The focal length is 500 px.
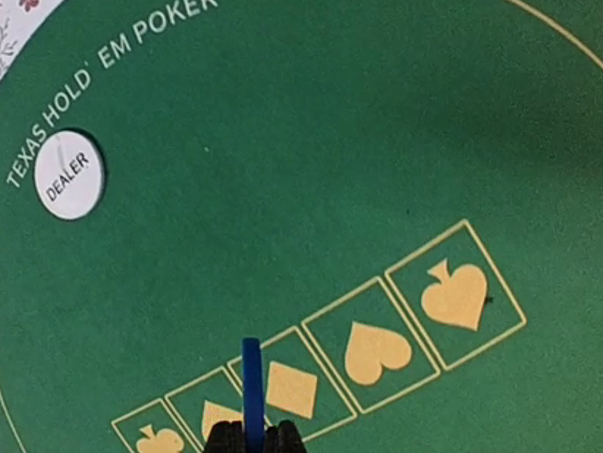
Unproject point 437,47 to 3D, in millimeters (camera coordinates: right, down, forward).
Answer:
(59, -75, 199)

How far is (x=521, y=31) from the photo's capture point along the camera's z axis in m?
0.189

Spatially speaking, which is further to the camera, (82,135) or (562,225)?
(82,135)

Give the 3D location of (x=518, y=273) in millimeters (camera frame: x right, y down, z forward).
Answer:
(95, 21, 205)

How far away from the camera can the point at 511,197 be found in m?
0.201

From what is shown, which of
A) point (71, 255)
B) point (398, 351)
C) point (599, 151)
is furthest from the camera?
point (71, 255)

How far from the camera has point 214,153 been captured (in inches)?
8.96

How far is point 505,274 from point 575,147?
6.3cm

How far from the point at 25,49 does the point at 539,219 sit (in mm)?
283

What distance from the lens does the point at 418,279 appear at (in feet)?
0.705

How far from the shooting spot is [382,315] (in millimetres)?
221

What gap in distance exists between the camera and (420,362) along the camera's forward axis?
22.0 centimetres

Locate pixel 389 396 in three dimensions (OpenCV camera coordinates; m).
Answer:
(0.042, 0.080, 0.226)

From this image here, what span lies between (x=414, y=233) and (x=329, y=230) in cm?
3.7

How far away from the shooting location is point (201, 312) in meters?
0.241

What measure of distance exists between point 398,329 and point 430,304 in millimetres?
18

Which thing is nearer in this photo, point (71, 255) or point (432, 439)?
point (432, 439)

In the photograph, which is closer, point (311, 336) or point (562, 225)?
point (562, 225)

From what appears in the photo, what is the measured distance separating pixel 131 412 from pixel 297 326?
0.378ft

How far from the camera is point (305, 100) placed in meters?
0.215

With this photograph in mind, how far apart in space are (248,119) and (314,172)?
0.038 m

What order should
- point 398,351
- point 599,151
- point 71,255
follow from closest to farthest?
point 599,151 → point 398,351 → point 71,255

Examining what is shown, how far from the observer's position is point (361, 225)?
0.217 metres
